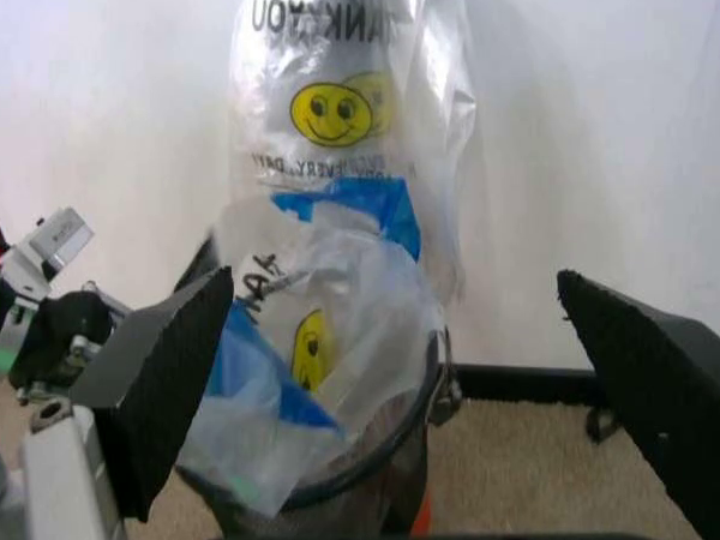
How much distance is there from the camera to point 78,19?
583 millimetres

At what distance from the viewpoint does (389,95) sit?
46.2cm

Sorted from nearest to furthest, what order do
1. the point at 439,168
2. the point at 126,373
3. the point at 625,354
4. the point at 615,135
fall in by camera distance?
the point at 126,373 < the point at 625,354 < the point at 439,168 < the point at 615,135

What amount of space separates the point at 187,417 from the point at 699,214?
62.6cm

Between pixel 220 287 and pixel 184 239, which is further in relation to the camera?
pixel 184 239

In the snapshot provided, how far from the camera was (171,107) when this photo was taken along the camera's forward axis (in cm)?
59.6

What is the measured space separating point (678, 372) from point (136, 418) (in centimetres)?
11.0

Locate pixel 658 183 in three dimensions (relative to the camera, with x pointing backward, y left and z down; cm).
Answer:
(-49.4, -37.6, -8.2)

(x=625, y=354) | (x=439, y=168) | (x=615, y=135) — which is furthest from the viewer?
(x=615, y=135)

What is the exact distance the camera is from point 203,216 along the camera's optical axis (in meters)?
0.648

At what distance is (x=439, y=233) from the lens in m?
0.428

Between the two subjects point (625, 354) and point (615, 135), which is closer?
point (625, 354)

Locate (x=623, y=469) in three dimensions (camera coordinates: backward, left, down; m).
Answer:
(-0.534, -0.361, 0.205)

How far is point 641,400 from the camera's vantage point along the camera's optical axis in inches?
3.68

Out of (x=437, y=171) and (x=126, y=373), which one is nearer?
(x=126, y=373)

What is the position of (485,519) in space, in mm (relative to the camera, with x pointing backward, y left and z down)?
(-503, -162, 242)

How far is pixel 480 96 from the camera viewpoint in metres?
0.501

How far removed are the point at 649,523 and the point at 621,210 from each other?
29.5 centimetres

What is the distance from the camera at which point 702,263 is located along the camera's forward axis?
515mm

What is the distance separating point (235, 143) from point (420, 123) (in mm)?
276

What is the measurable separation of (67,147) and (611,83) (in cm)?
83.4

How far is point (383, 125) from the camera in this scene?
0.495 meters

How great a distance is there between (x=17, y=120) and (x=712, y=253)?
1089mm
